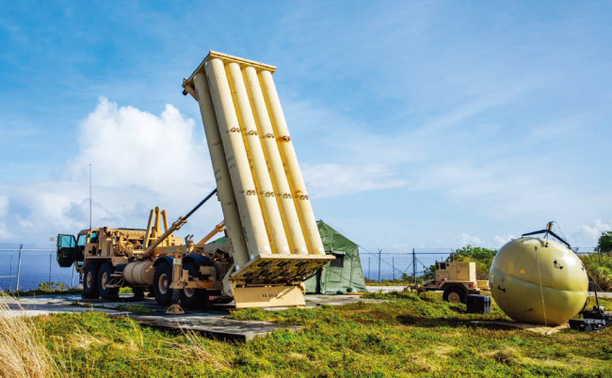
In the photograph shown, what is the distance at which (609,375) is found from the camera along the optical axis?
725cm

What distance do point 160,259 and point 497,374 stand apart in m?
11.3

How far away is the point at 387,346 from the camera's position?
866 cm

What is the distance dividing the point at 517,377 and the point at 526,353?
2.12 metres

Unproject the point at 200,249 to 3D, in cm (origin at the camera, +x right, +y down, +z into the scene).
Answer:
(-324, 186, 1537)

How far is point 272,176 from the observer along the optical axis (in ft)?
45.0

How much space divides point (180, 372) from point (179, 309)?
7.08 m

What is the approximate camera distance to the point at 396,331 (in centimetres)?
1074

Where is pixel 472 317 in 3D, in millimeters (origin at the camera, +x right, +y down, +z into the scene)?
(4616, 3570, 13953)

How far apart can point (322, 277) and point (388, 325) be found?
11.5 metres

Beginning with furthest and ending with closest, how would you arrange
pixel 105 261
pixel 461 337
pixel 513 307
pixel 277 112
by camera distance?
1. pixel 105 261
2. pixel 277 112
3. pixel 513 307
4. pixel 461 337

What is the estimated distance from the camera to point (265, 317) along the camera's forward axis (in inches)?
479

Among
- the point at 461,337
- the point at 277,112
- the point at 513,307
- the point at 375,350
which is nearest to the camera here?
the point at 375,350

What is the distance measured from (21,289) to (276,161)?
56.1 feet

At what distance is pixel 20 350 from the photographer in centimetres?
658

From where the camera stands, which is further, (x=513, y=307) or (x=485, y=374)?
(x=513, y=307)

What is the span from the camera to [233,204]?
44.0 ft

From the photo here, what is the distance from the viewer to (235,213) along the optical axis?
13.4m

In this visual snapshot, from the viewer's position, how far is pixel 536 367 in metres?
7.73

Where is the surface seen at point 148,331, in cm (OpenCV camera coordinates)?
(-309, 280, 984)

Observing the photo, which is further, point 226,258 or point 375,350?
point 226,258

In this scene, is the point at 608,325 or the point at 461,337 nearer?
the point at 461,337

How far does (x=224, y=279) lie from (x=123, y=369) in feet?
21.0
